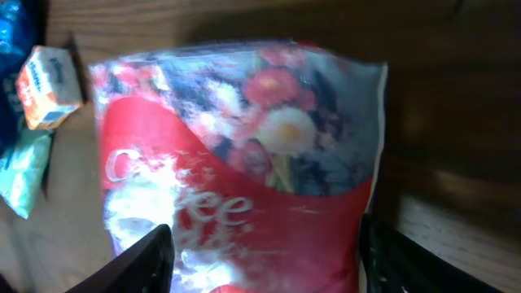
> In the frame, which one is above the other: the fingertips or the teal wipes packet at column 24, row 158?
The teal wipes packet at column 24, row 158.
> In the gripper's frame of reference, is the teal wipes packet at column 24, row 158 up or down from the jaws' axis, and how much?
Down 5.8cm.
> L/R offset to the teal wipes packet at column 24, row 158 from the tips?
Left 25.1cm.
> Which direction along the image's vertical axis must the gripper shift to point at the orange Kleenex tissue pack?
Up.
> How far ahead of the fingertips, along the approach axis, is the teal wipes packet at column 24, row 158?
17.5cm.
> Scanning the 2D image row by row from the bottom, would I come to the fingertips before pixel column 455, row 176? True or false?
True.
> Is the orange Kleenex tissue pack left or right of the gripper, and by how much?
Left 17.3cm.
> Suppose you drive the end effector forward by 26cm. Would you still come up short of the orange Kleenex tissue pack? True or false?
False.
